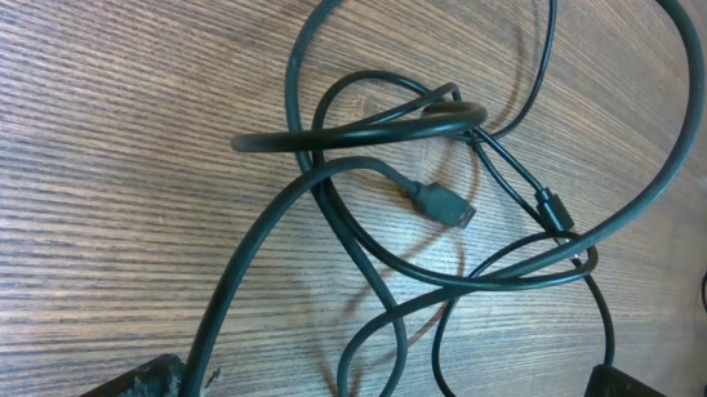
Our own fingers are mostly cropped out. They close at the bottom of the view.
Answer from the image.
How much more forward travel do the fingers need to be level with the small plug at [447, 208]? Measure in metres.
about 0.107 metres
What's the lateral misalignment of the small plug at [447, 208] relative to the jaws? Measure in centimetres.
right: 2.6 centimetres
